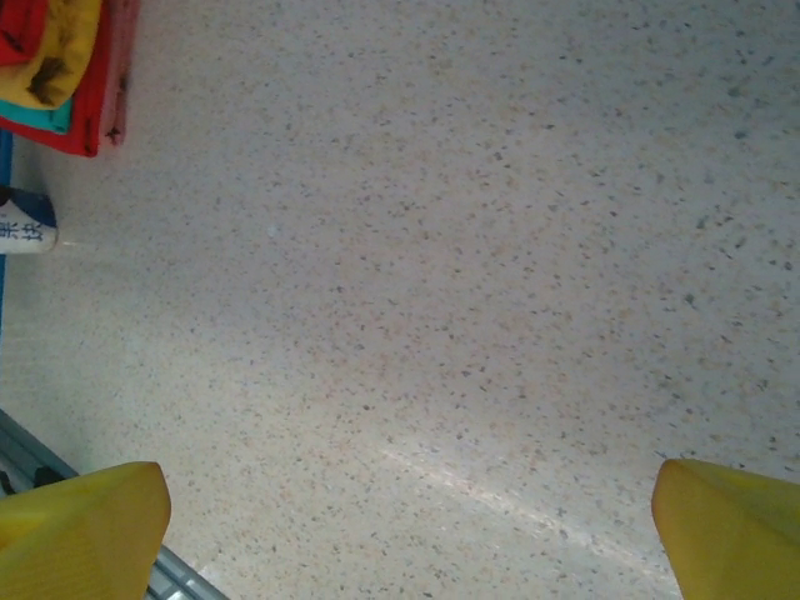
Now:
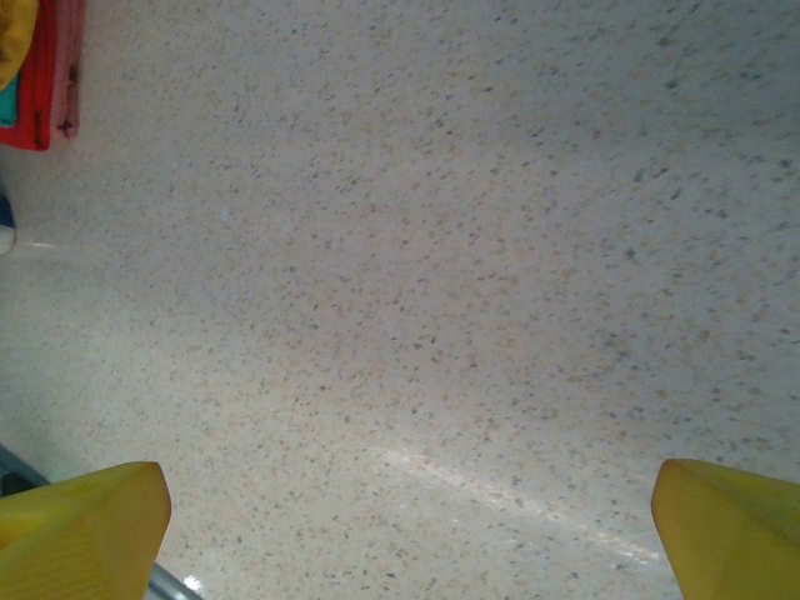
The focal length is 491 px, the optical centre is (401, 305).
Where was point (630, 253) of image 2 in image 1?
[689, 298]
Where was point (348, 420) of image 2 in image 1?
[391, 441]
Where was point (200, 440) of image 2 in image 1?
[238, 449]
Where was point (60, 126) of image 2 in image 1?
[108, 133]
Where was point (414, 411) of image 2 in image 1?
[459, 437]
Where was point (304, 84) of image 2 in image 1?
[359, 108]
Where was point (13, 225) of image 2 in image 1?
[54, 225]
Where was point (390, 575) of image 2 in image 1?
[427, 595]
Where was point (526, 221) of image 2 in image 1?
[583, 259]
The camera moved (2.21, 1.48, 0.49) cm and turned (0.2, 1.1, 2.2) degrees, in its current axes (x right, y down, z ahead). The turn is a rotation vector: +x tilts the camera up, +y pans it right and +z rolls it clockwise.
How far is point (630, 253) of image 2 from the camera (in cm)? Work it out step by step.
Same point in image 1: (689, 298)
Lens distortion: small
Without the rotation = (689, 298) rotated by (-0.2, -1.1, -2.2) degrees = (676, 289)
Disparity in x = 676 - 630 = 46 px
Pixels from centre = 676 - 401 = 275 px
Depth = (focal length * move right - pixels from centre * move ahead) / disparity = (491 * 2.21 - 275 * 0.49) / 46 = (1085.11 - 134.75) / 46 = 950.36 / 46 = 20.7 cm
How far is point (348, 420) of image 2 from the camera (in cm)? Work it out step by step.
Same point in image 1: (391, 441)
Lens distortion: small
Without the rotation = (391, 441) rotated by (-0.2, -1.1, -2.2) degrees = (387, 443)
Disparity in x = 387 - 348 = 39 px
Pixels from centre = 387 - 401 = -14 px
Depth = (focal length * move right - pixels from centre * move ahead) / disparity = (491 * 2.21 - (-14) * 0.49) / 39 = (1085.11 - (-6.86)) / 39 = 1091.97 / 39 = 28.0 cm
